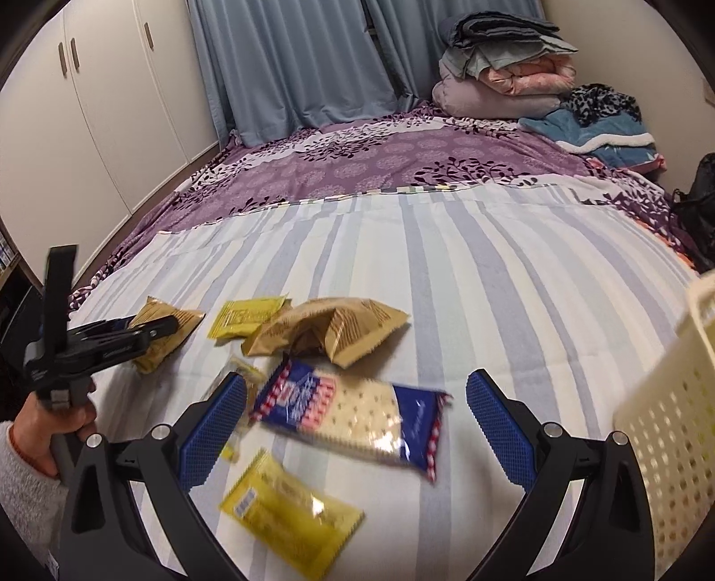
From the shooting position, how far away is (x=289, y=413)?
0.507ft

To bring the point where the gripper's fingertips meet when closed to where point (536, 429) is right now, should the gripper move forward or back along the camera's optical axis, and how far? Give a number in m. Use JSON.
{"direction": "back", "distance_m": 0.064}

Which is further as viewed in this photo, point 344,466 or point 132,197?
point 132,197

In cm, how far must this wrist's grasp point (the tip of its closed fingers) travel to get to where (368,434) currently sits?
4.2

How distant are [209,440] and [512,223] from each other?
14.12 inches

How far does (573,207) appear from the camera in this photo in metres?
0.320

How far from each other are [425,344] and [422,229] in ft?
0.559

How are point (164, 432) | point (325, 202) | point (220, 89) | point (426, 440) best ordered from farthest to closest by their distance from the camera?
point (220, 89), point (325, 202), point (426, 440), point (164, 432)

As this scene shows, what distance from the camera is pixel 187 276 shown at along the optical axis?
0.368 metres

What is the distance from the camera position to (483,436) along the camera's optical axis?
137 mm

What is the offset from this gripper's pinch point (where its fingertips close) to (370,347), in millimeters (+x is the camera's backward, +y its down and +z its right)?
(-36, -4, 7)

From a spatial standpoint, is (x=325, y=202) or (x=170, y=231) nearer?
(x=325, y=202)

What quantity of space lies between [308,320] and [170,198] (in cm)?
111.6

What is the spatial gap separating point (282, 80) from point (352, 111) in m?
0.401

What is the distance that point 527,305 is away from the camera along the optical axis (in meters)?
0.196

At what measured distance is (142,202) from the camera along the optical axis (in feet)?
2.553

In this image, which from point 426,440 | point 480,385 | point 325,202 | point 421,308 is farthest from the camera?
point 325,202

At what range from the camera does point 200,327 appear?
0.264 meters

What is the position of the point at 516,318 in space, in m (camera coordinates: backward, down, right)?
(-0.190, 0.018, 0.126)

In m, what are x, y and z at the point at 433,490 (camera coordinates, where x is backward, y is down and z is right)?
(-0.121, 0.110, 0.043)

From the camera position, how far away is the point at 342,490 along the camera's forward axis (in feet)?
0.433

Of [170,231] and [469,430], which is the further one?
[170,231]

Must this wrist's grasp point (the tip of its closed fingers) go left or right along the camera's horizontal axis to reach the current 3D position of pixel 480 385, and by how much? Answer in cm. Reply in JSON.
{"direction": "right", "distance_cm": 4.8}

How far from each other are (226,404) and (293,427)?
2.90 inches

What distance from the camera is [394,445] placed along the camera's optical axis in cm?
13.0

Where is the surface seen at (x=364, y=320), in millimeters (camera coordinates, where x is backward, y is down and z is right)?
(-175, 16, 5)

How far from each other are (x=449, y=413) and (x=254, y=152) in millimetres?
1335
